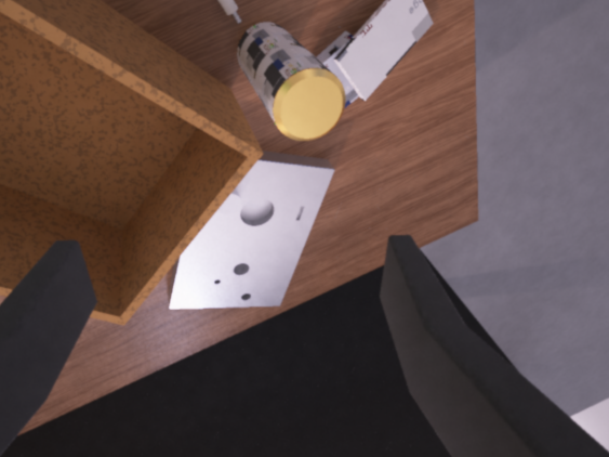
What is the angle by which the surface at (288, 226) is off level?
0°

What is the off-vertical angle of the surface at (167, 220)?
0°

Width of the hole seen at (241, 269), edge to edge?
0.02 metres

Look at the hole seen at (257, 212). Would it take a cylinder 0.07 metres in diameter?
Nope

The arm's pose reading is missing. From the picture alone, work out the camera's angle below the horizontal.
46°

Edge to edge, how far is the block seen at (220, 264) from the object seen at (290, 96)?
0.08 metres

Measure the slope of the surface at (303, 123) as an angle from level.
0°

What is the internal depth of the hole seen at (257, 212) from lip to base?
0.01 metres

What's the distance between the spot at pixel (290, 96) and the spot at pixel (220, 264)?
0.28 metres

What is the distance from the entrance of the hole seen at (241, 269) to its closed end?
0.01 metres

